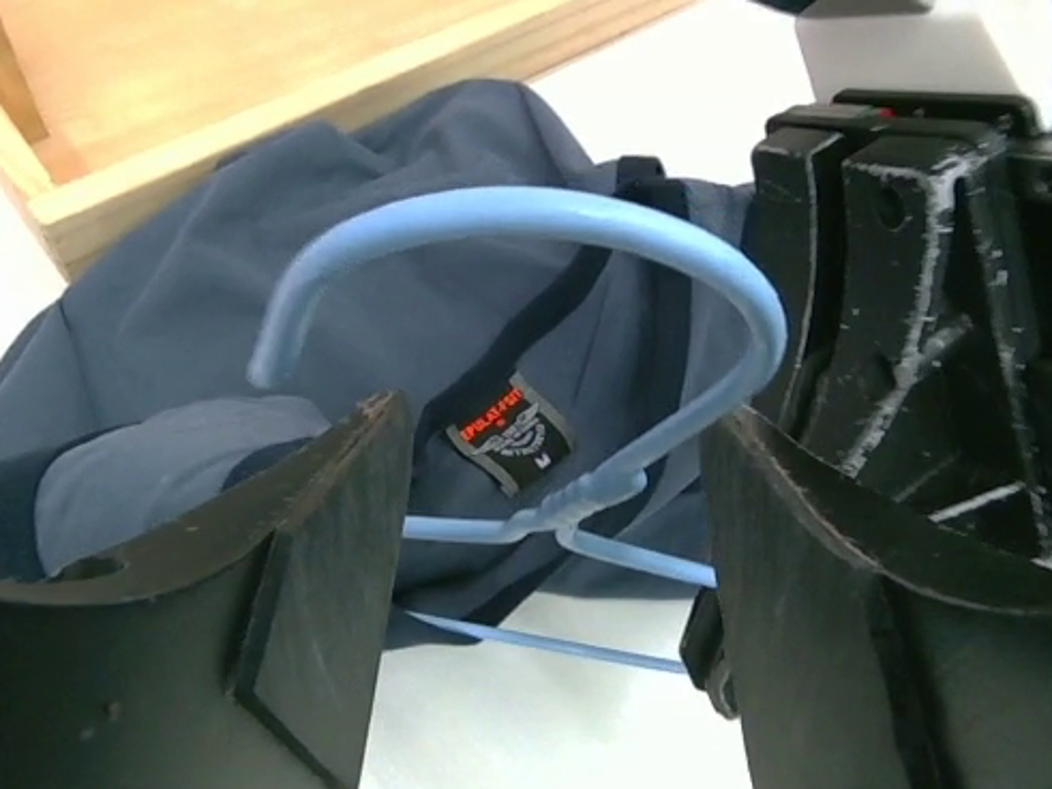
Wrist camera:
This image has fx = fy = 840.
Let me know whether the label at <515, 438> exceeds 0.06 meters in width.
No.

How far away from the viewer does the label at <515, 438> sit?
33.5 centimeters.

